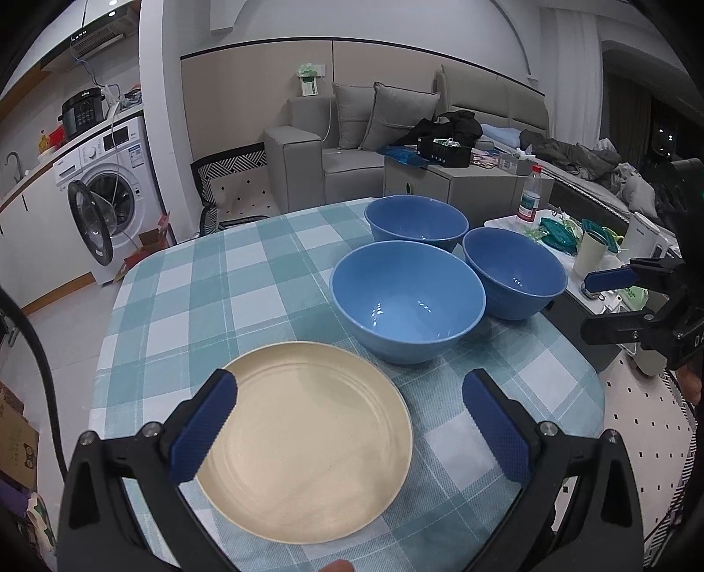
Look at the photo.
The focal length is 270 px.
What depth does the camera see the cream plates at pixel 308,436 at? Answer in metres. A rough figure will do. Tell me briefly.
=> Estimated at 0.23m.
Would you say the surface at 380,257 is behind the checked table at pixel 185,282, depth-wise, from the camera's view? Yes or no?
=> no
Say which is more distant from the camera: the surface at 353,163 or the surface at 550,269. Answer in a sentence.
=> The farther one is the surface at 353,163.
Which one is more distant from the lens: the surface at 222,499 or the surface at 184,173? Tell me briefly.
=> Probably the surface at 184,173.
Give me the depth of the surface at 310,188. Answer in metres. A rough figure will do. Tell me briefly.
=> Roughly 1.20m.
